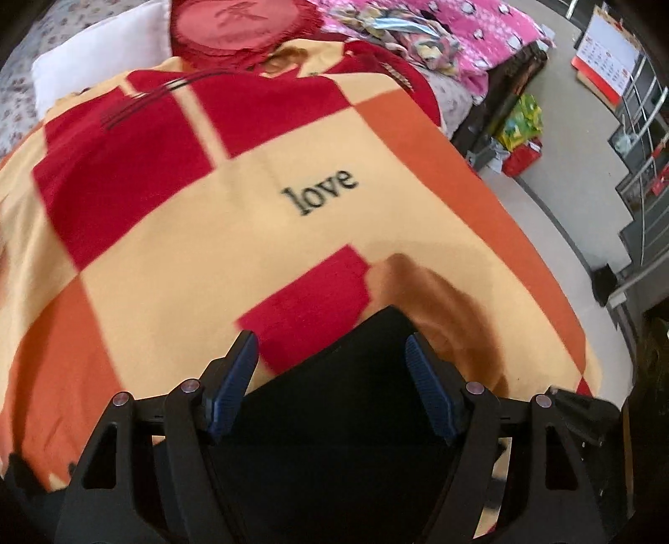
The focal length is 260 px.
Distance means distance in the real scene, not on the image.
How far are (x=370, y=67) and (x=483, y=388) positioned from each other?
50.5 cm

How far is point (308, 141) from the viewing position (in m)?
0.183

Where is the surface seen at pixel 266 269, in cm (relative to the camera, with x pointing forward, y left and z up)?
(15.0, 3.8, 0.3)

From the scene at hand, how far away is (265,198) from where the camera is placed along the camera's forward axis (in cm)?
16.6

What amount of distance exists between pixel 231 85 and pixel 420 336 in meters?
0.211

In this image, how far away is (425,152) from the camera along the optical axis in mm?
207

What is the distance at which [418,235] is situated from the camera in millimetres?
178

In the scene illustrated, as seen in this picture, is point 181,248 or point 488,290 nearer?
point 181,248

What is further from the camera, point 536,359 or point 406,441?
point 536,359

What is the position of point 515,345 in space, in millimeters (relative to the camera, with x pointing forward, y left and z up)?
(152, -138, -54)

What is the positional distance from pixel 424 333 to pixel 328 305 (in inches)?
2.43

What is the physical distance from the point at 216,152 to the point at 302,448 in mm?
189

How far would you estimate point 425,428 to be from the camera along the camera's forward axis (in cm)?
11.7

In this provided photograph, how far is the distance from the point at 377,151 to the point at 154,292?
0.197 metres

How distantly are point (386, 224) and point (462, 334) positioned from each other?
0.305 ft

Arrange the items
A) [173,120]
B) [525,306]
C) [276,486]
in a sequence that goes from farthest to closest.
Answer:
1. [525,306]
2. [173,120]
3. [276,486]

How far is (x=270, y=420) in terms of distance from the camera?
0.111 m

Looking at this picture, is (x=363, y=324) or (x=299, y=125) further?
(x=299, y=125)

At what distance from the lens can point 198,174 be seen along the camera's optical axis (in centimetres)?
14.9

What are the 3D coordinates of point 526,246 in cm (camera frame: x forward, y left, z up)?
(19.2, -18.5, 2.6)

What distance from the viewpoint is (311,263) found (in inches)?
6.19

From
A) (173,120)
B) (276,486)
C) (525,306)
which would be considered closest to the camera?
(276,486)

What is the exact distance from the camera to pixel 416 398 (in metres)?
0.124
